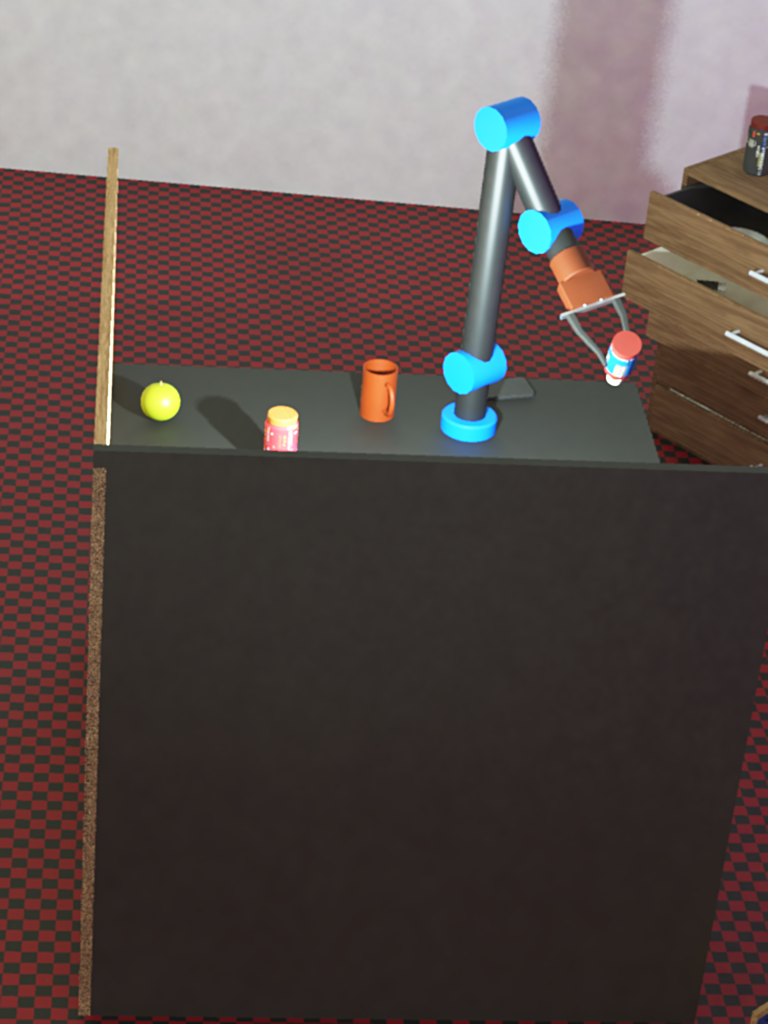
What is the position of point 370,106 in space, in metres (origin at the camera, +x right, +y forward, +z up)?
(-0.038, 7.554, 1.151)

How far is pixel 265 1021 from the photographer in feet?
15.46

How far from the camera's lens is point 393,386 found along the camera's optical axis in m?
5.22

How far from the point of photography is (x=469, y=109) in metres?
7.55

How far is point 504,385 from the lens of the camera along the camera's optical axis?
5.41 metres

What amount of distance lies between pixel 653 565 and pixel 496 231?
3.180 ft

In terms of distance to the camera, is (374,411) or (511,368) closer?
(374,411)

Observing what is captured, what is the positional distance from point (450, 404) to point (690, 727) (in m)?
1.07

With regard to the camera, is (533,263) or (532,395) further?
(533,263)

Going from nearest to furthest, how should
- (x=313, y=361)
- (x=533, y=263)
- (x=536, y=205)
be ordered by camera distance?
(x=536, y=205)
(x=313, y=361)
(x=533, y=263)

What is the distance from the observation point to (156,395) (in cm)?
514.5

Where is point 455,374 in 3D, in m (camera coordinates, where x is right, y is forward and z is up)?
(0.139, 5.162, 0.267)

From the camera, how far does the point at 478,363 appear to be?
513.6 cm

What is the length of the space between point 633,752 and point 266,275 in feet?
10.01

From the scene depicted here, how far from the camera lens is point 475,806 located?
14.775ft

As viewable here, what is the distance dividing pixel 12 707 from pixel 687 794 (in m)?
1.58

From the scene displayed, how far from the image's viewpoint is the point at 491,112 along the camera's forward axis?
191.47 inches
